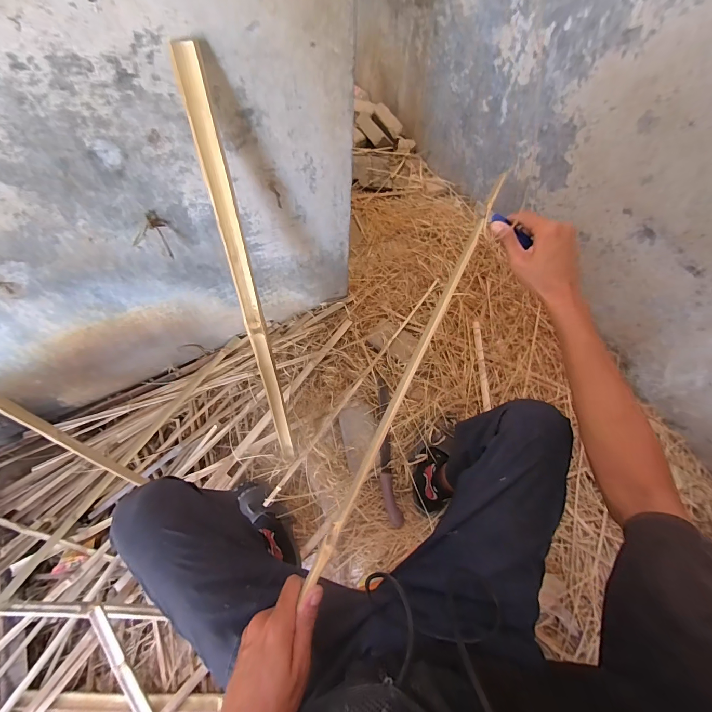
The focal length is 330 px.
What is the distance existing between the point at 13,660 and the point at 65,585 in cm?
15.1

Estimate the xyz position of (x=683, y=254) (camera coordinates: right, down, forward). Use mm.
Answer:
(799, -248, 806)

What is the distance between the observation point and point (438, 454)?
34.85 inches

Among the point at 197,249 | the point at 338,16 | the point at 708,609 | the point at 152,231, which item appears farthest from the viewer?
the point at 197,249

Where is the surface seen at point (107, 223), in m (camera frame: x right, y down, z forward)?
(-0.445, -0.238, 0.592)

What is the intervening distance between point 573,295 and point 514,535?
1.125 feet

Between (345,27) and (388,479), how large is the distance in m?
0.932

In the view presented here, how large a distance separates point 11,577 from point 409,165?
6.029 feet

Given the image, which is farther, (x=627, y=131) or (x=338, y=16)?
(x=627, y=131)

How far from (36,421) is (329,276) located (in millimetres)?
744

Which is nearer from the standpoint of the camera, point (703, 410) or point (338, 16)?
point (338, 16)

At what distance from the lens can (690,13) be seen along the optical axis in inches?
25.63

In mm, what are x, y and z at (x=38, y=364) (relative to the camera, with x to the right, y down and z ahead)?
(-729, 20, 758)

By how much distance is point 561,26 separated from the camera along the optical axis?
0.838 m

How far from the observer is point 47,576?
777 millimetres

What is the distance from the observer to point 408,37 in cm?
142.8

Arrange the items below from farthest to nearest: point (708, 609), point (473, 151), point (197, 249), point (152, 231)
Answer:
1. point (473, 151)
2. point (197, 249)
3. point (152, 231)
4. point (708, 609)

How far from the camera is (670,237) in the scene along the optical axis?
81.9cm

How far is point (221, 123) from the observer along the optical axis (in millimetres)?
547

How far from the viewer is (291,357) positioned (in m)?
1.038

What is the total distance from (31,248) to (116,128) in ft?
0.859

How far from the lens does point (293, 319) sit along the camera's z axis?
108.1cm

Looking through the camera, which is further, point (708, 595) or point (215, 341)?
point (215, 341)
